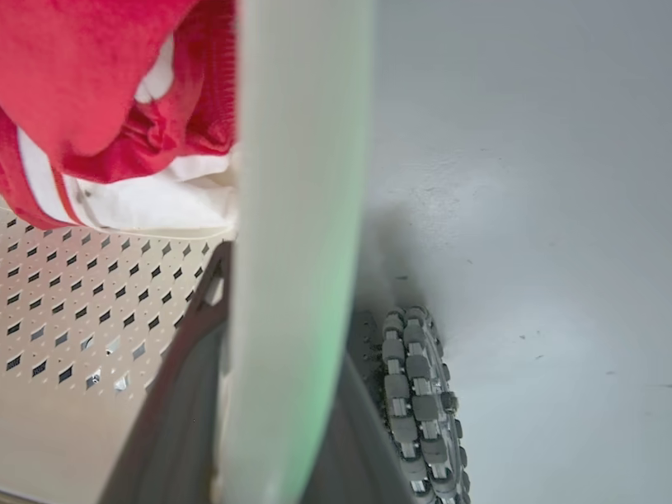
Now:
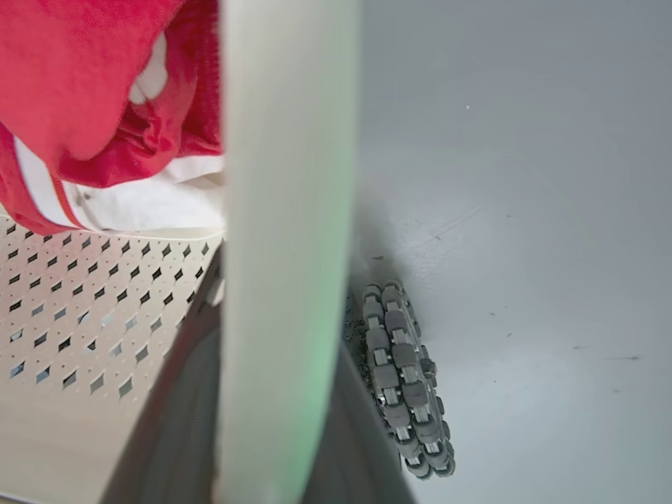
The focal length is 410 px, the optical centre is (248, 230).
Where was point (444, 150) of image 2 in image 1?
[482, 175]
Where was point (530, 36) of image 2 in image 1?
[597, 52]
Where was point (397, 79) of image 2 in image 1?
[434, 96]
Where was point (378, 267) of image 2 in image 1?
[402, 287]
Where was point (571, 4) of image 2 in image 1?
[651, 16]
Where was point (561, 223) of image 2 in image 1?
[608, 255]
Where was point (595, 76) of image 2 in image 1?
[669, 100]
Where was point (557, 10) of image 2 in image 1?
[634, 22]
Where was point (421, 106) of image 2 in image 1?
[460, 127]
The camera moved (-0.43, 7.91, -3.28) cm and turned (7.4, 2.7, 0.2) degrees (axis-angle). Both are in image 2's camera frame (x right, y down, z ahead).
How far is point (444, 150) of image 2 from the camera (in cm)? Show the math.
In image 1: (482, 175)
Lens distortion: small
Without the rotation = (482, 175) rotated by (-7.4, -2.7, -0.2) degrees = (455, 228)
Disparity in y = 228 - 150 = 78 px
Pixels from centre = 228 - 230 = -2 px
Depth = (focal length * move down - pixels from centre * move ahead) / disparity = (410 * 7.91 - (-2) * (-3.28)) / 78 = (3243.1 - 6.56) / 78 = 3236.54 / 78 = 41.5 cm
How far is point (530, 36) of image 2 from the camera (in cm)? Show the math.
In image 1: (597, 52)
Lens distortion: too large to triangulate
Depth by eye: about 35.9 cm
